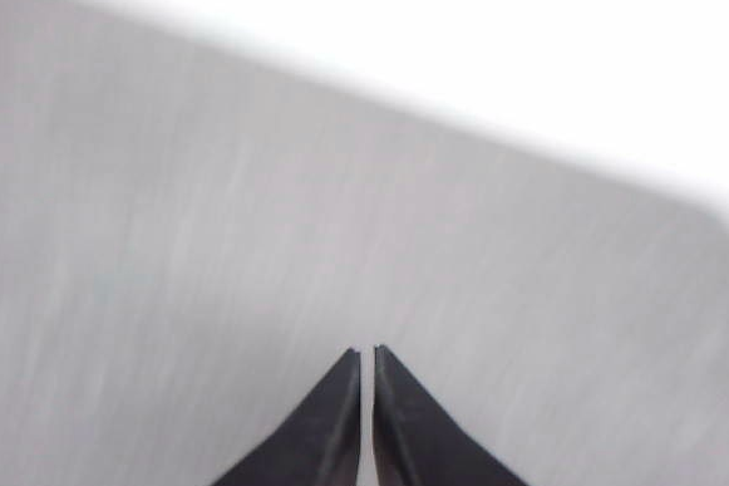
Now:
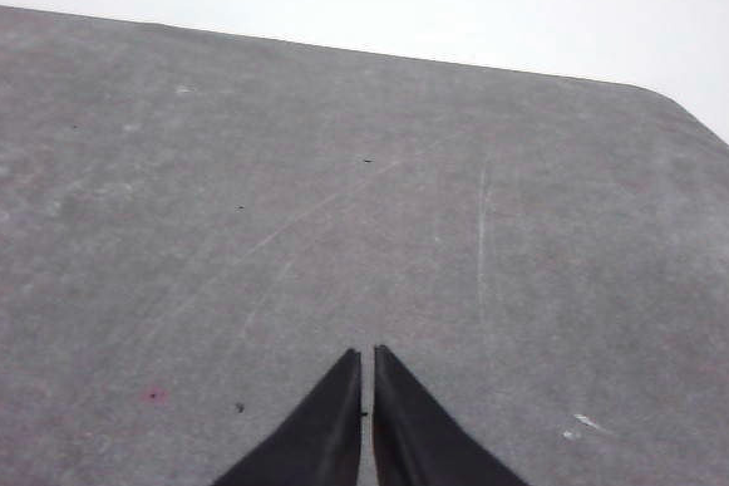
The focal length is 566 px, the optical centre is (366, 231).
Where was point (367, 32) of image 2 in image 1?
[435, 103]
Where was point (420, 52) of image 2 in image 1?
[487, 132]
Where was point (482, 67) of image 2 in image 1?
[548, 155]
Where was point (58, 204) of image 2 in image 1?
[96, 388]
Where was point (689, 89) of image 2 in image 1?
out of view
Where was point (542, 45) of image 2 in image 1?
[618, 153]
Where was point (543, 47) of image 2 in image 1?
[619, 154]
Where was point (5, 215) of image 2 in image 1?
[47, 403]
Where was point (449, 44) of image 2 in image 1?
[519, 132]
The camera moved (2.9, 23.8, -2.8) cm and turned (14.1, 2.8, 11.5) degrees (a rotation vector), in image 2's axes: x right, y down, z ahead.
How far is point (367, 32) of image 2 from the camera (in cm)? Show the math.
Match in image 1: (435, 103)
Lens distortion: small
With the camera's turn undone = (435, 103) rotated by (-14.1, -2.8, -11.5) degrees = (393, 236)
Shift in y = 236 - 32 = 204 px
Pixels from centre = 236 - 231 = 5 px
Depth = (focal length * move down - pixels from centre * move ahead) / shift = (566 * 23.8 - 5 * (-2.8)) / 204 = (13470.8 - (-14)) / 204 = 13484.8 / 204 = 66.1 cm
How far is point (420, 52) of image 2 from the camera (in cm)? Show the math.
Match in image 1: (487, 132)
Lens distortion: small
With the camera's turn undone = (487, 132) rotated by (-14.1, -2.8, -11.5) degrees = (449, 253)
Shift in y = 253 - 52 = 201 px
Pixels from centre = 253 - 231 = 22 px
Depth = (focal length * move down - pixels from centre * move ahead) / shift = (566 * 23.8 - 22 * (-2.8)) / 201 = (13470.8 - (-61.6)) / 201 = 13532.4 / 201 = 67.3 cm
